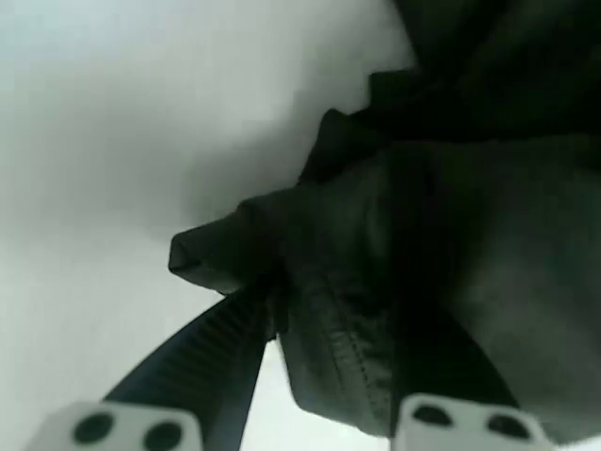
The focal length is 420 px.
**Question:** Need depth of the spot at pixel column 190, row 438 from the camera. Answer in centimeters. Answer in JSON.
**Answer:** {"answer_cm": 7.1}

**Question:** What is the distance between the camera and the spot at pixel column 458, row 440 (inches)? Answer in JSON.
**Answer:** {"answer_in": 2.7}

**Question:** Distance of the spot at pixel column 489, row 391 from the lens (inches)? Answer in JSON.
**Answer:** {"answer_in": 3.3}

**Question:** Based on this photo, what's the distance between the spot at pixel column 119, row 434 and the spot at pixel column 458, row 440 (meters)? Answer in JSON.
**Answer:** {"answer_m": 0.055}

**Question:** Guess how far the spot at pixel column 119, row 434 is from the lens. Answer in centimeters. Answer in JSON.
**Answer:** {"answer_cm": 7.0}

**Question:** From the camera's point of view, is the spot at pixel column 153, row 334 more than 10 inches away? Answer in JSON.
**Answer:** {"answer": false}

